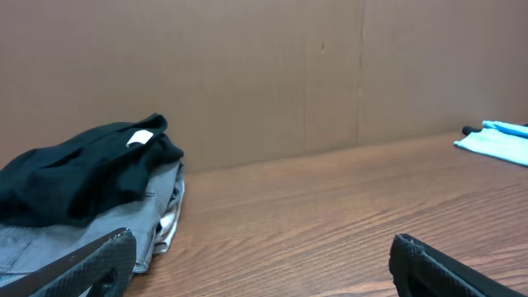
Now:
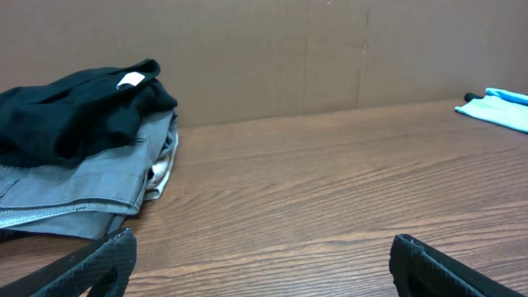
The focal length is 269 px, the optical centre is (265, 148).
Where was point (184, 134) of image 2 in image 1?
[190, 180]
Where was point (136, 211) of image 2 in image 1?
[145, 269]
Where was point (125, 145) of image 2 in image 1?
[134, 201]
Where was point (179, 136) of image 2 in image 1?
[185, 184]
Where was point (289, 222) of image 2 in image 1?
[297, 274]
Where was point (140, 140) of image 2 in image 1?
[149, 195]
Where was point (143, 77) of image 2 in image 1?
[151, 134]
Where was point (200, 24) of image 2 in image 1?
[204, 77]
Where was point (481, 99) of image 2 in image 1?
[479, 132]
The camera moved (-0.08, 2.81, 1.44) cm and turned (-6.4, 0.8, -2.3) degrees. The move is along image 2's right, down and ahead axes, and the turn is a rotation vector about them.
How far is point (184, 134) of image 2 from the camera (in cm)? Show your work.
Same point in image 1: (190, 180)
Lens distortion: small
Corrected for the turn = (190, 180) rotated by (6.4, -0.8, 2.3) degrees = (186, 147)
Shift in y = 147 - 134 = 13 px
Pixels from centre = 147 - 148 = -1 px
Depth = (focal length * move down - pixels from centre * move ahead) / shift = (269 * 2.81 - (-1) * 1.44) / 13 = (755.89 - (-1.44)) / 13 = 757.33 / 13 = 58.3 cm
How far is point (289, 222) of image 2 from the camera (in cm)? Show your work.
Same point in image 1: (297, 274)
Lens distortion: small
Corrected for the turn = (297, 274) rotated by (6.4, -0.8, 2.3) degrees = (288, 240)
Shift in y = 240 - 222 = 18 px
Pixels from centre = 240 - 148 = 92 px
Depth = (focal length * move down - pixels from centre * move ahead) / shift = (269 * 2.81 - 92 * 1.44) / 18 = (755.89 - 132.48) / 18 = 623.41 / 18 = 34.6 cm
